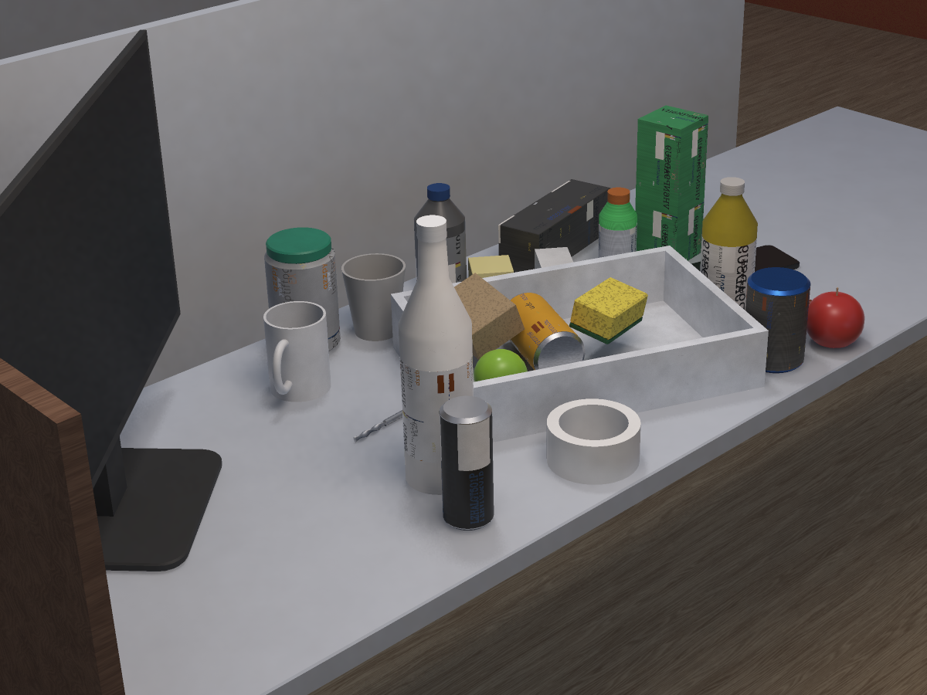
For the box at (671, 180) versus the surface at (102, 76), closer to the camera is the surface at (102, 76).
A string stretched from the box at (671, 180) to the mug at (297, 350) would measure 1.9 feet.
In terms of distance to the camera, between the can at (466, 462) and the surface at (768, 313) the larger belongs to the surface at (768, 313).
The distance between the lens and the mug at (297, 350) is 6.1 feet.
